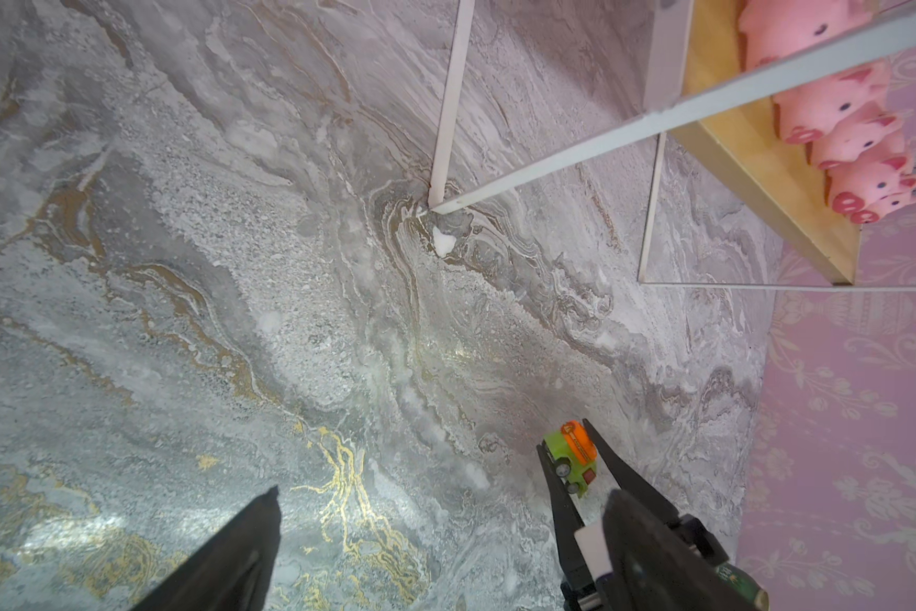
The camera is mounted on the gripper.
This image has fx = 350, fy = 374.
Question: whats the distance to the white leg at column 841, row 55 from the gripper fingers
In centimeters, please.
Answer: about 14.5 centimeters

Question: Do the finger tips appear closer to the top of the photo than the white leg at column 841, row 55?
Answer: no

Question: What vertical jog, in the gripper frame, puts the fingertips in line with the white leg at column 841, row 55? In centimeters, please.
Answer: 10.1 centimeters up

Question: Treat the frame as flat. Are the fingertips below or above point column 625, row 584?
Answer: above

